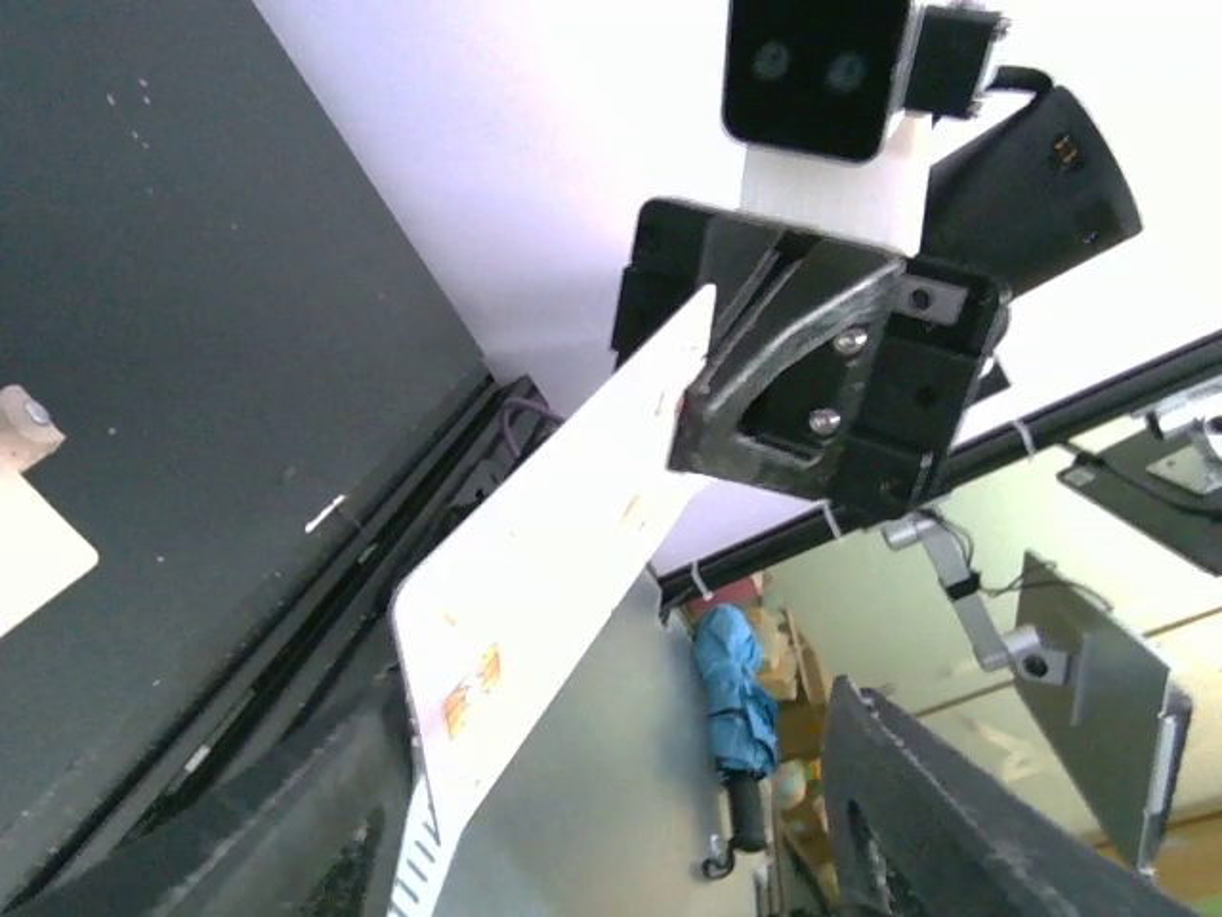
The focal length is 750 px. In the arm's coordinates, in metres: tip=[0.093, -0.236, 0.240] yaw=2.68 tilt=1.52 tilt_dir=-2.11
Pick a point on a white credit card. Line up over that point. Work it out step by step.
White credit card: at (499, 616)
Going straight down, the gripper lands at: (475, 784)
Gap right in the picture ≈ -0.017 m, after correcting for the viewing angle (in raw pixels, the point is right of the landing spot)
Gap up in the picture ≈ 0.009 m
Picture right, in the arm's axes = (cos(yaw), sin(yaw)) = (cos(2.68), sin(2.68)) = (-0.895, 0.445)
Picture up, in the arm's axes = (-sin(yaw), cos(yaw)) = (-0.445, -0.895)
Move = gap right × picture right + gap up × picture up = -0.017 × (-0.895, 0.445) + 0.009 × (-0.445, -0.895) = (0.011, -0.016) m
Target = tip + move = (0.093, -0.236) + (0.011, -0.016) = (0.104, -0.252) m
Distance to move = √(0.011² + (-0.016)²) = 0.019 m
Lined up before moving (within 0.02 m)? 0.019 < 0.02, so yes
